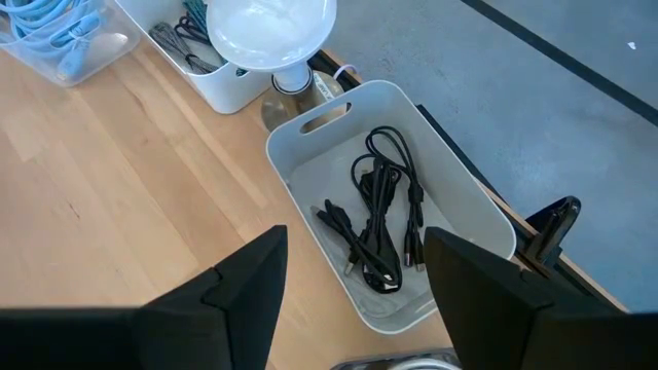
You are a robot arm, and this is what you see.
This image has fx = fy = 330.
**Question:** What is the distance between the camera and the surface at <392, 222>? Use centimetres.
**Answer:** Around 34.0cm.

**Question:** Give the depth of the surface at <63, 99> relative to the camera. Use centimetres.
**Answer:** It's roughly 41.6cm from the lens.

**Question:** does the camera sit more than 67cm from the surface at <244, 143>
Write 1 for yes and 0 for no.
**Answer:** 0

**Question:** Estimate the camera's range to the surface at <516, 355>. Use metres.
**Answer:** 0.064m, roughly.

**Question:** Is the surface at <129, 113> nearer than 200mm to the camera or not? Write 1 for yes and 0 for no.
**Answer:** 0

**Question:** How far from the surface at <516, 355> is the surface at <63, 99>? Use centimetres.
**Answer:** Estimated: 52.9cm.

